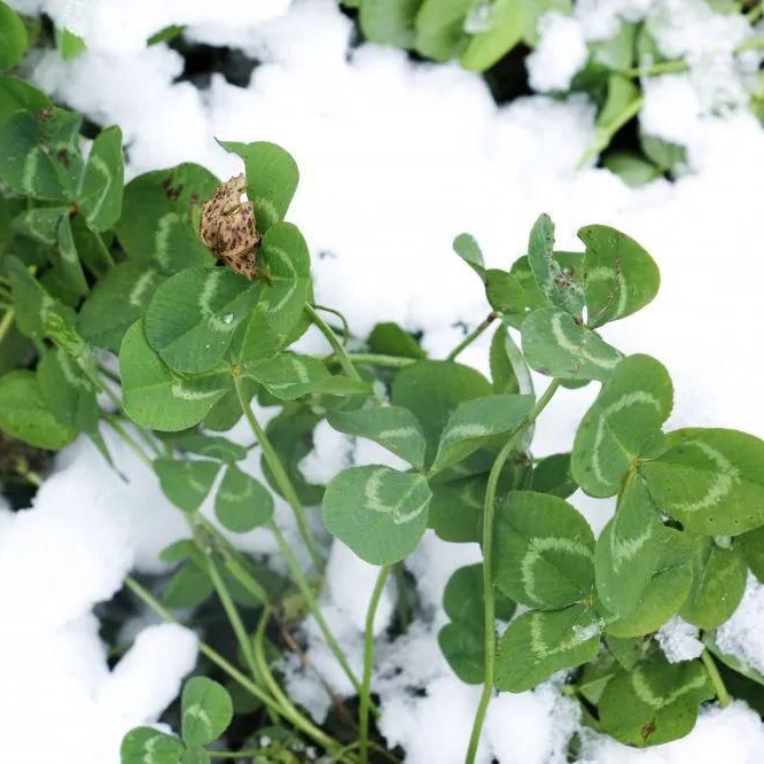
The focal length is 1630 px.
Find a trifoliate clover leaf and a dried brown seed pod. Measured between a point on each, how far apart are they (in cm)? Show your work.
Trifoliate clover leaf: pixel (377, 512), depth ≈ 28.7 cm
Dried brown seed pod: pixel (232, 227), depth ≈ 27.6 cm
Offset across the image ≈ 5.5 cm
Depth offset = 28.7 − 27.6 = 1.1 cm
Straight-line distance = √(offset across the image² + depth offset²) = √(5.5² + 1.1²) = 5.6 cm
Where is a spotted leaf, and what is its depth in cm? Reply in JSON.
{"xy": [621, 423], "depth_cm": 27.8}
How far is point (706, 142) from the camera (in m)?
0.364
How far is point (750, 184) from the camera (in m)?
0.356
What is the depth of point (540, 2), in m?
0.359
